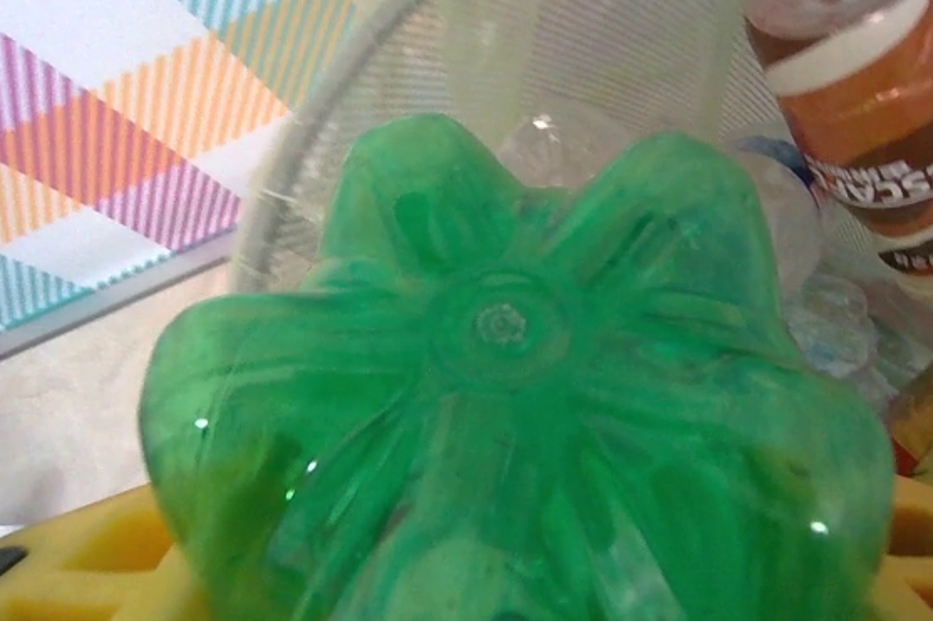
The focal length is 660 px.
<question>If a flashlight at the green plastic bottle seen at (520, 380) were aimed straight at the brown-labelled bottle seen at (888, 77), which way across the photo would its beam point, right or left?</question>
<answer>Right.</answer>
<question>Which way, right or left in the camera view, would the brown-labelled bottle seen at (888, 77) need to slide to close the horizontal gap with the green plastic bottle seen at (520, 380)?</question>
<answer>Left.</answer>
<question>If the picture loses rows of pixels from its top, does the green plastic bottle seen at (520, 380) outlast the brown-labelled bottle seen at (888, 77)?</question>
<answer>Yes.</answer>
